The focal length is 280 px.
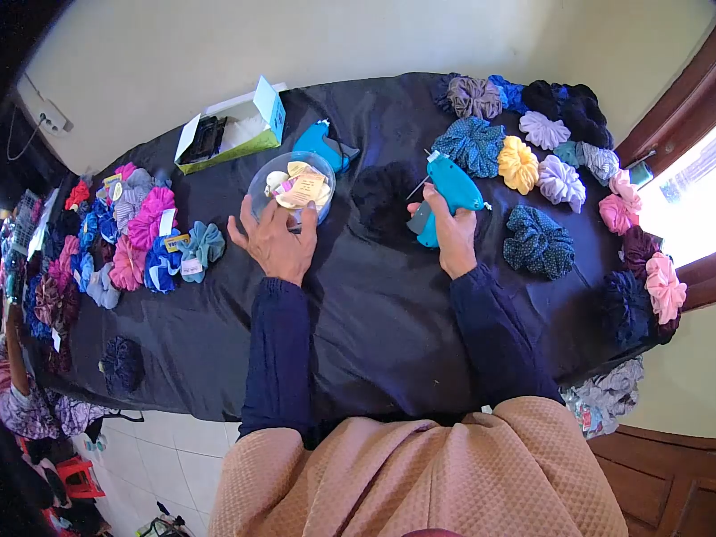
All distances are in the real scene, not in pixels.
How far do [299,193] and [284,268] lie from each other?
13.8cm

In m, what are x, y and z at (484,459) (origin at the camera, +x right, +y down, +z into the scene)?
(0.122, 0.196, 0.209)

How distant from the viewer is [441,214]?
356 millimetres

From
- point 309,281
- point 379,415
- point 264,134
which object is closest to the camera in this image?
point 379,415

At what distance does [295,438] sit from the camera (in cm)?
29.7

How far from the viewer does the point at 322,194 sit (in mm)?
439

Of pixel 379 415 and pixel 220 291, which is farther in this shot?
pixel 220 291

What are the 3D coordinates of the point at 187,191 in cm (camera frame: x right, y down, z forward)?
(-38.4, -17.0, 51.2)

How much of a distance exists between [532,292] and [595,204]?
1.126 ft

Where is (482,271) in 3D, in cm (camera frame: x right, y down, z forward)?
(16.7, 0.3, 34.4)

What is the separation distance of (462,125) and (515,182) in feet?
0.496

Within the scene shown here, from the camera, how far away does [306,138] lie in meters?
0.488

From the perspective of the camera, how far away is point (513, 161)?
1.370 ft

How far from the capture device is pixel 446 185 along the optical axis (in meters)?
0.365

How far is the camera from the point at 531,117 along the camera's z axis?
0.464 metres

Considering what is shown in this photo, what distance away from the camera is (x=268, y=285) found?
37.4 cm

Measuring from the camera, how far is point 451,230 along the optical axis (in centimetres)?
34.7

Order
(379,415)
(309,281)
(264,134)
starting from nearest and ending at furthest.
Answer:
(379,415)
(309,281)
(264,134)

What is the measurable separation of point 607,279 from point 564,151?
0.302 metres

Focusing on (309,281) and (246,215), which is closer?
(246,215)

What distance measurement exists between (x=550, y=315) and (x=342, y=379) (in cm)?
34.9

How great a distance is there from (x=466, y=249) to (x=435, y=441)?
0.822 ft
